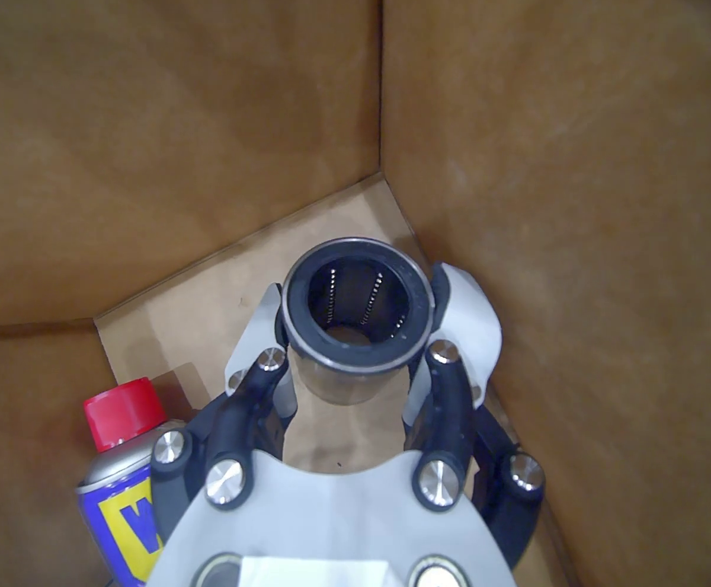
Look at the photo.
Of the pair the spot at [304, 183] and the spot at [309, 465], the one farther out is the spot at [309, 465].
The camera is separated from the spot at [151, 372] by 0.174 metres.
The depth of the spot at [138, 236] is 0.122 metres.
